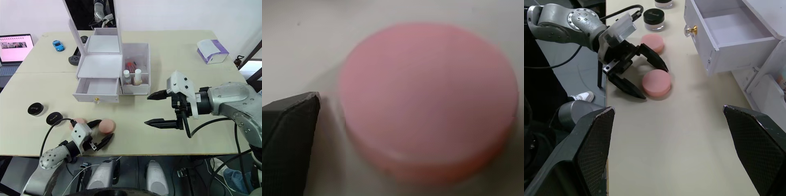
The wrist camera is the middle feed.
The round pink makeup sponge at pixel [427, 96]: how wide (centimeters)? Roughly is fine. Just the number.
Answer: 5
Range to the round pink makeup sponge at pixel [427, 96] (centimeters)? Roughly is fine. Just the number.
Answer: 8
